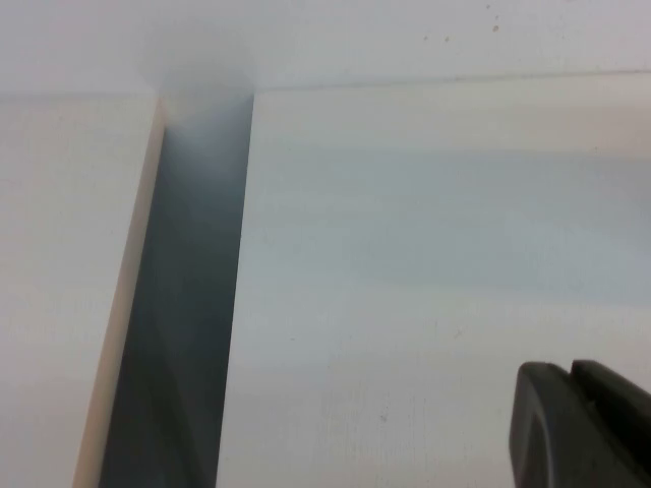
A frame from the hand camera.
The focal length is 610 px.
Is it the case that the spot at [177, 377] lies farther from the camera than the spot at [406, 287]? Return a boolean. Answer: true
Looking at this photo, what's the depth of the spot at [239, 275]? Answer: 377 mm
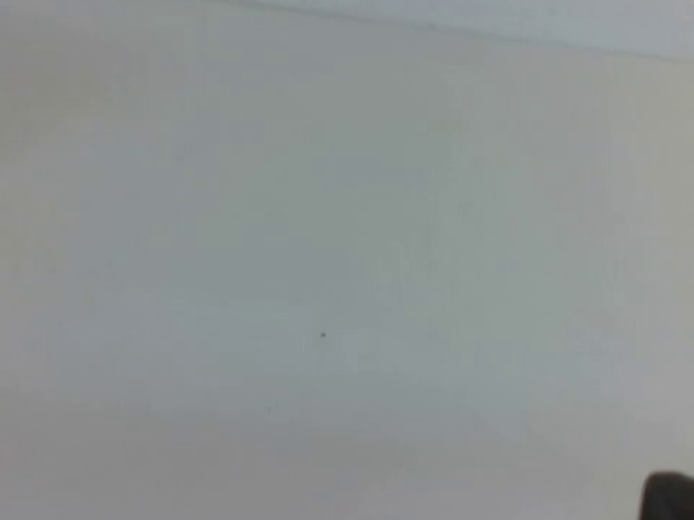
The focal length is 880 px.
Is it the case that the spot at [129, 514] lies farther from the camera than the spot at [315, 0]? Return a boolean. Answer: false
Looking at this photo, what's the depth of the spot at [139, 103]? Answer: 465 mm
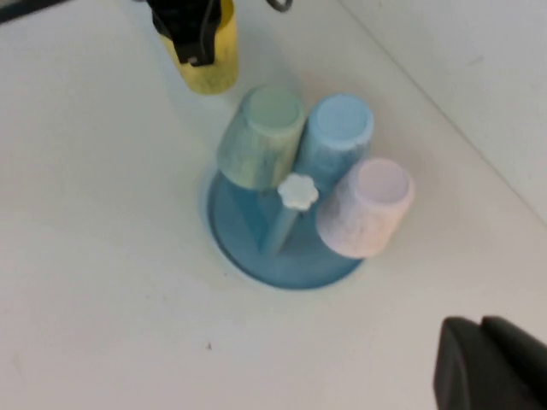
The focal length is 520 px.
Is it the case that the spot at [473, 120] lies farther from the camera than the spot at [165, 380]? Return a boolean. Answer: true
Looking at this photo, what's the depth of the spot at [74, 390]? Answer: 462 mm
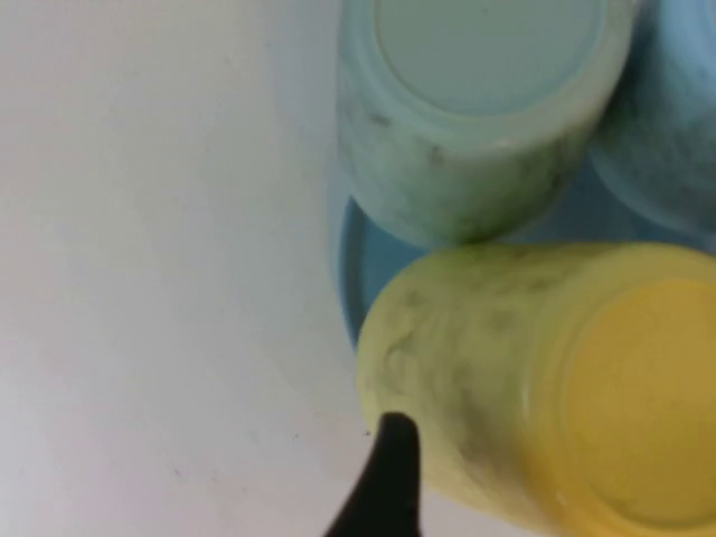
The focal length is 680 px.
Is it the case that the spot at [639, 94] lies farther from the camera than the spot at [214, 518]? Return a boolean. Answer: false
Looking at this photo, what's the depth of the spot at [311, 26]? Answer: 301 mm
